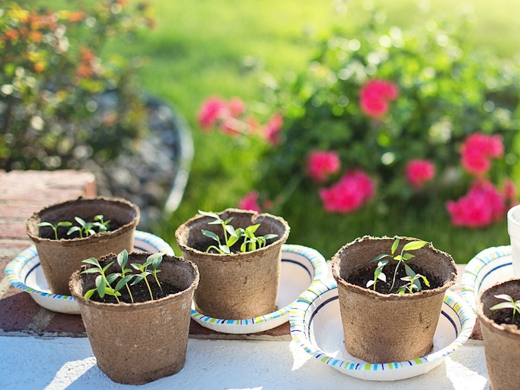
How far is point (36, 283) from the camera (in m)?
0.673
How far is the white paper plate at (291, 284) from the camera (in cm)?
68.0
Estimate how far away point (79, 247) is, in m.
0.649
